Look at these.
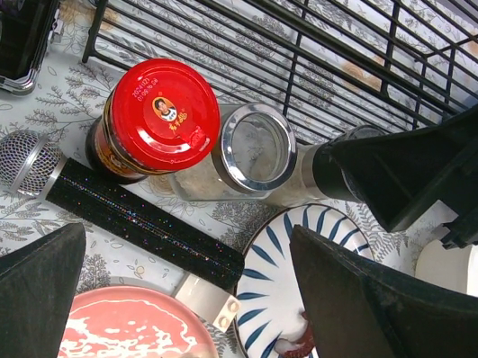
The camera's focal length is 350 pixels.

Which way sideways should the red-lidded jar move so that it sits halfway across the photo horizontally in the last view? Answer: Right
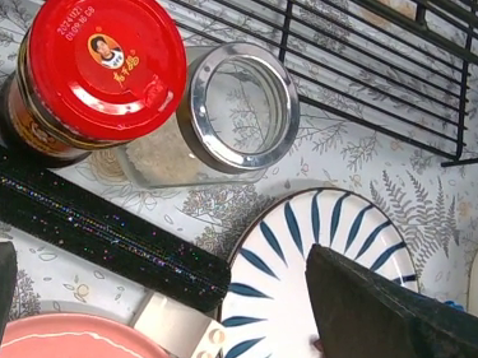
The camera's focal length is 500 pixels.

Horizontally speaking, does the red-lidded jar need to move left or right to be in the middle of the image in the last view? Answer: Right
